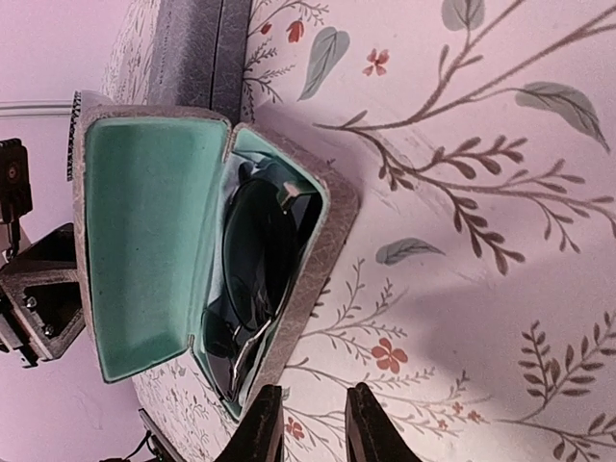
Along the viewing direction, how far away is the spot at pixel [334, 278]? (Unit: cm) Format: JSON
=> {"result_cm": 12.5}
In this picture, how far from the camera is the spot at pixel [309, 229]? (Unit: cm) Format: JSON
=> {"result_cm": 10.9}
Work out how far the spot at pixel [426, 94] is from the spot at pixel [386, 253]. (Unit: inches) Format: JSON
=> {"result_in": 2.1}
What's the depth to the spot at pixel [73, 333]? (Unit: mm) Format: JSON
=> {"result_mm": 162}
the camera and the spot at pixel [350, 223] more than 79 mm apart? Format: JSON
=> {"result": true}
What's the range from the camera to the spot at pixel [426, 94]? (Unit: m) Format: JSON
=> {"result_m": 0.089}
